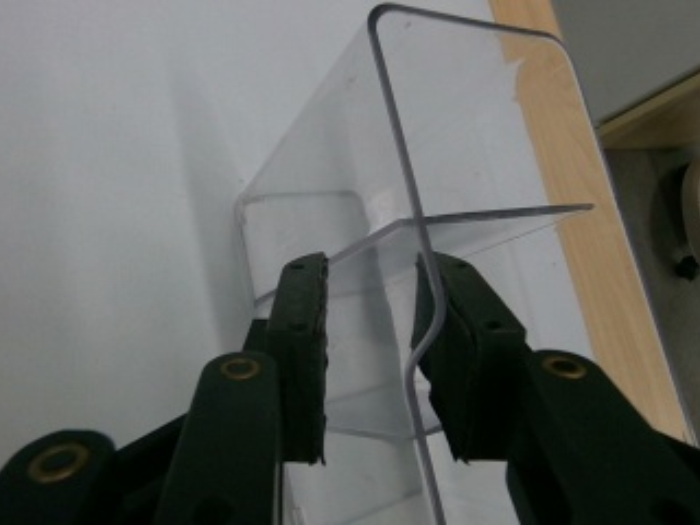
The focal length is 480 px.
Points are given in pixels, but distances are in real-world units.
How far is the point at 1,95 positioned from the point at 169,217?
64 mm

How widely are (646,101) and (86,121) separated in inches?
54.43

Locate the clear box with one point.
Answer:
(386,252)

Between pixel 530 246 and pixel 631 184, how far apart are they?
57.82 inches

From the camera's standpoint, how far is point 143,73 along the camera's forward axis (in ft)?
0.567

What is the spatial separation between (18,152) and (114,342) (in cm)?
6.8

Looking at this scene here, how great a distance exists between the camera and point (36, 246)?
0.143 metres

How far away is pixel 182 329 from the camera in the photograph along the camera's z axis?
0.518 ft

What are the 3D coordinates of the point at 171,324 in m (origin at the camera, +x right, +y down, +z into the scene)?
(-0.060, 0.021, 0.157)

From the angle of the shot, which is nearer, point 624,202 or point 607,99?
point 607,99

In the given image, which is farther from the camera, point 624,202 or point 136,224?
point 624,202

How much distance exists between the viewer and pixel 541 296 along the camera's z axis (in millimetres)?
246

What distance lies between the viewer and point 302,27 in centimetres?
21.4

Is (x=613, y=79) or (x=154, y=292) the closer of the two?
(x=154, y=292)

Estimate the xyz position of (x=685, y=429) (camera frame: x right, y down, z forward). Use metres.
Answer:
(0.215, 0.107, 0.310)

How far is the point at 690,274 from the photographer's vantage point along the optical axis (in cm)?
144.2

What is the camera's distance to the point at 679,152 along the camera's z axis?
1.675m

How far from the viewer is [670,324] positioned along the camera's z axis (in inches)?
54.93
